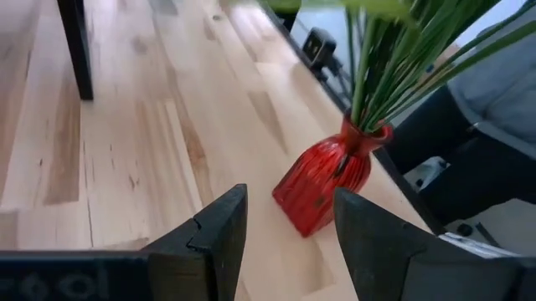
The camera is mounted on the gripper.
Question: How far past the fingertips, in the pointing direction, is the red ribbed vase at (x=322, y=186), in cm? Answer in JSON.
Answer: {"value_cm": 9}

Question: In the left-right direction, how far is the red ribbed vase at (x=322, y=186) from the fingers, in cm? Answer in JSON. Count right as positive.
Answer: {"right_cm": 3}

